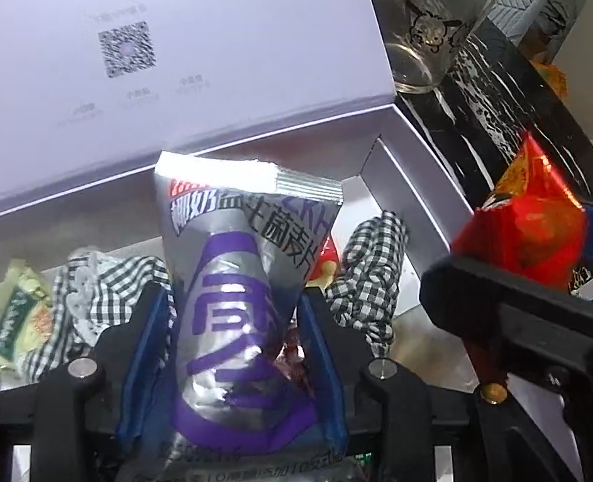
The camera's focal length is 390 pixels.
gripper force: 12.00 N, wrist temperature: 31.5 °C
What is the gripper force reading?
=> The gripper force reading is 12.00 N.
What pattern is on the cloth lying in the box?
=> The cloth has a small black and white checked pattern.
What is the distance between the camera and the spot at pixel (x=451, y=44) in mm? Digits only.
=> 210
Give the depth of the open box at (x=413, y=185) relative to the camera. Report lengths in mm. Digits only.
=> 175
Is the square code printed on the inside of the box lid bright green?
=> No, it's grey.
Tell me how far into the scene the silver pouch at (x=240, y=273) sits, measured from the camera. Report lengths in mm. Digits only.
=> 92
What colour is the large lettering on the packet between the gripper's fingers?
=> Purple.
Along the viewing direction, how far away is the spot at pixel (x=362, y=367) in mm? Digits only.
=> 85
